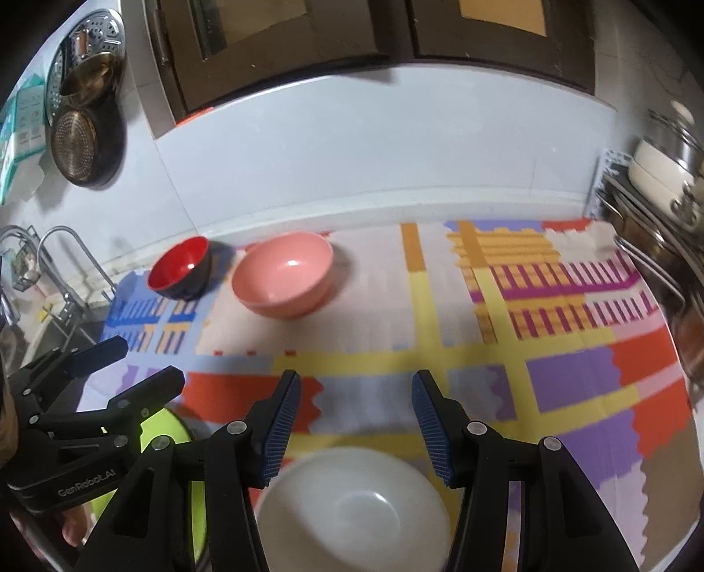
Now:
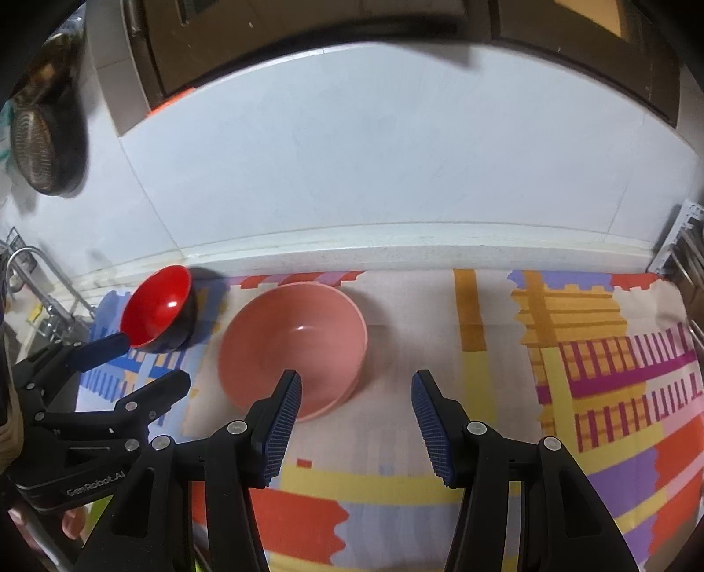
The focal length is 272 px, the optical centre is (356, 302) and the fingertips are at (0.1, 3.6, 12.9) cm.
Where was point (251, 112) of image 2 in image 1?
[253, 125]
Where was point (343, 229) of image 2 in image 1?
[319, 202]
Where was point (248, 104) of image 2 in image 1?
[251, 119]
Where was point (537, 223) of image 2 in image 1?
[463, 184]
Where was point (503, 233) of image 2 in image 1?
[436, 194]
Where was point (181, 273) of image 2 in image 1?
[199, 242]
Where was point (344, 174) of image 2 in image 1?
[316, 162]
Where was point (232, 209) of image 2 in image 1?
[240, 192]
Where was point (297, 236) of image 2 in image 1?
[286, 209]
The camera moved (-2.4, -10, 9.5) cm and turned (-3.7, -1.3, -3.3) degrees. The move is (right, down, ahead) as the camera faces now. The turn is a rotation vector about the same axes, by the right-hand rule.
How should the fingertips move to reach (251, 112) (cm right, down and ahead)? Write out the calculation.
Match in image 1: (253, 125)
Lens distortion: too large to triangulate
Estimated depth ≈ 17.9 cm
Right of the camera ≈ -9.0 cm
Down from the camera ≈ -16.4 cm
Offset = (right, down, depth) - fingertips = (-9.0, -16.4, 17.9) - (0.1, 3.6, 12.9) = (-9.1, -20.0, 5.0) cm
Is that point where the fingertips would close? no
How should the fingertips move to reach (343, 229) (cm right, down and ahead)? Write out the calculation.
Match in image 1: (319, 202)
Lens distortion: too large to triangulate
Estimated depth ≈ 28.1 cm
Right of the camera ≈ -1.3 cm
Down from the camera ≈ -7.8 cm
Offset = (right, down, depth) - fingertips = (-1.3, -7.8, 28.1) - (0.1, 3.6, 12.9) = (-1.4, -11.4, 15.2) cm
Is that point where the fingertips would close? no
